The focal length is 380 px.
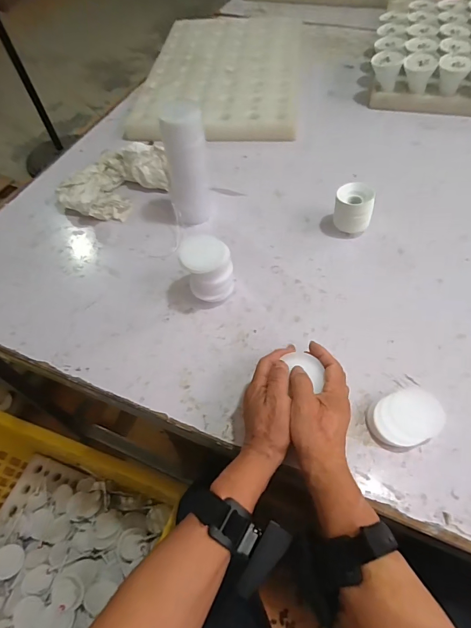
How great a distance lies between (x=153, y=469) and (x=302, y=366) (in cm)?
87.9

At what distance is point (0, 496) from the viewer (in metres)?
1.14

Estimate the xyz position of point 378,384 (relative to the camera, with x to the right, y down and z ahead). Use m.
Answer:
(0.184, 0.091, 0.489)

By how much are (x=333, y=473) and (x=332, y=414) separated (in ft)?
0.18

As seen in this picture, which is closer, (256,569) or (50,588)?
(256,569)

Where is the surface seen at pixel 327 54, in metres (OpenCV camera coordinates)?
(0.251, -0.705, 1.028)

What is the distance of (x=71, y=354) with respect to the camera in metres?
0.54

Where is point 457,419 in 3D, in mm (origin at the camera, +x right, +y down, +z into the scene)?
(268, 127, 456)

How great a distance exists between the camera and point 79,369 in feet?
1.74

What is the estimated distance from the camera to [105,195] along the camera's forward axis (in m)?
0.73

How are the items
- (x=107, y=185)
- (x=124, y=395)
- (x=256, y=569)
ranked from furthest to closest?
(x=107, y=185)
(x=124, y=395)
(x=256, y=569)

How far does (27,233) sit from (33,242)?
0.04 m

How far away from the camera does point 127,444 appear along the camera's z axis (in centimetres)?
114.7

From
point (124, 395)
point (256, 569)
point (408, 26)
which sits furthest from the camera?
point (408, 26)

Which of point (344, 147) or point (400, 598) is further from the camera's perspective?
point (344, 147)

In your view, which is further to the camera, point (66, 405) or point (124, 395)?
point (66, 405)

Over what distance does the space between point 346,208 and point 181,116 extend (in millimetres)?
288

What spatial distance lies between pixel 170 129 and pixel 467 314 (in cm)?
50.0

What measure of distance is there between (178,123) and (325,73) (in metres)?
0.63

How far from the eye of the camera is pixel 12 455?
44.20 inches

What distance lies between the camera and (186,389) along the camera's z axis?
504 mm

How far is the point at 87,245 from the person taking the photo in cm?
67.1

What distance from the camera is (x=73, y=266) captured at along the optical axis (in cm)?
64.0
